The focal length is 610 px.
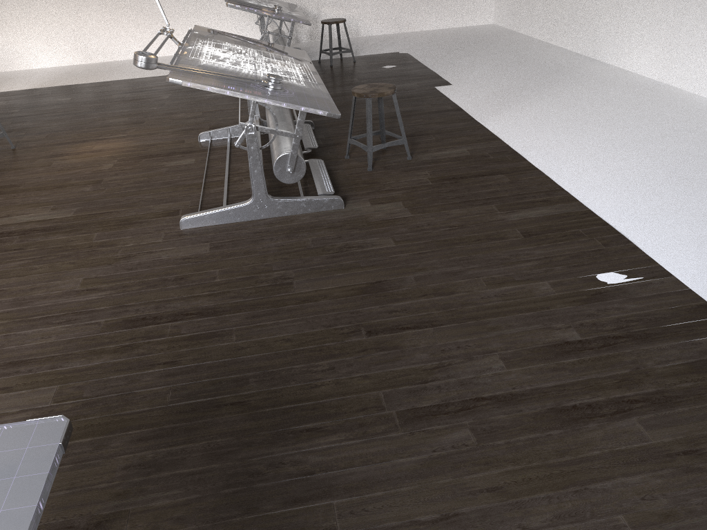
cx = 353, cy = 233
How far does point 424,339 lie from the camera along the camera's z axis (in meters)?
2.49

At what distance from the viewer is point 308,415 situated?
84.6 inches

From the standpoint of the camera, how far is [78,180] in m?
4.49

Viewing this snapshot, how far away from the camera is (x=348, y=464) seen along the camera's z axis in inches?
76.4

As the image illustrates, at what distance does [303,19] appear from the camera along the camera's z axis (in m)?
6.80

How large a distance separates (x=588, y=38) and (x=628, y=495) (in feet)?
20.8

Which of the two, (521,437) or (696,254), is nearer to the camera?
(521,437)

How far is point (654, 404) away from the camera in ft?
6.84

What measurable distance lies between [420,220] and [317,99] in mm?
907

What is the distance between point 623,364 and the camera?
2279mm

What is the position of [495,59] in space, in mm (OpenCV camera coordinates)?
(1700, -2087, 7326)

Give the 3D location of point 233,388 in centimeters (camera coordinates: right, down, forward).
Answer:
(-45, 58, 230)

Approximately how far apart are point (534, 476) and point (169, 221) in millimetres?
2637

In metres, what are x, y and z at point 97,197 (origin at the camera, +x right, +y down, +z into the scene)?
(-1.74, -0.24, 4.16)

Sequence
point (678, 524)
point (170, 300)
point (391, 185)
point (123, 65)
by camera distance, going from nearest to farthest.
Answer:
point (678, 524), point (170, 300), point (391, 185), point (123, 65)

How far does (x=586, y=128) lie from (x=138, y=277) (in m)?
3.50

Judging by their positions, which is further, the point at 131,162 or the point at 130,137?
the point at 130,137

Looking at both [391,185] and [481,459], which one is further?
[391,185]

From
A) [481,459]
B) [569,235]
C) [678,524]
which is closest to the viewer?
[678,524]

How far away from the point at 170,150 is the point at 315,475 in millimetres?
3641

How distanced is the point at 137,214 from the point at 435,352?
2300mm

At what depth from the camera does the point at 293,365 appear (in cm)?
240

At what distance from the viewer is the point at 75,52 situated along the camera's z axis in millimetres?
8944
